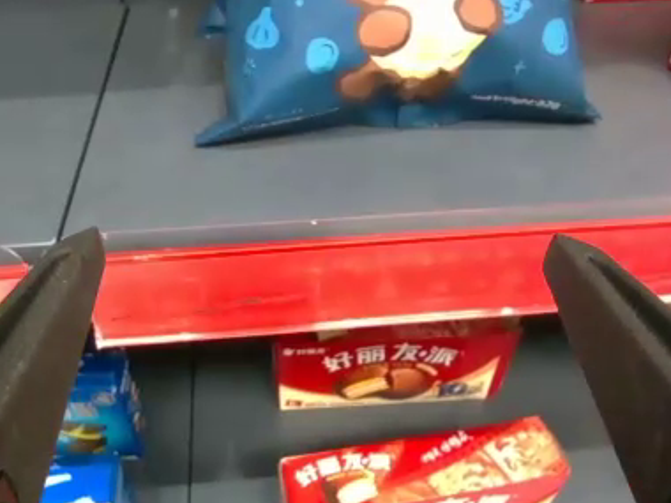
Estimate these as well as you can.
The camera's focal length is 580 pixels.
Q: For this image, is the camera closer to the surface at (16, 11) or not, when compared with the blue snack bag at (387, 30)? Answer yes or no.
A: No.
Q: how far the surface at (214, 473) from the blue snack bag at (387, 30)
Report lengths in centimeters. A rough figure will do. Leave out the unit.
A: 50
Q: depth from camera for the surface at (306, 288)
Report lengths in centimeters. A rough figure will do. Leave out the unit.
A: 25
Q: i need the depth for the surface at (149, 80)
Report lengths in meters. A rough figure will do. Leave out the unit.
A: 0.36
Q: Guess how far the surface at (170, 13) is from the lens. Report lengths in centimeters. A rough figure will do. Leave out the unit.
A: 45
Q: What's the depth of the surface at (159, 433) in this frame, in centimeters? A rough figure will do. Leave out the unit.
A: 63
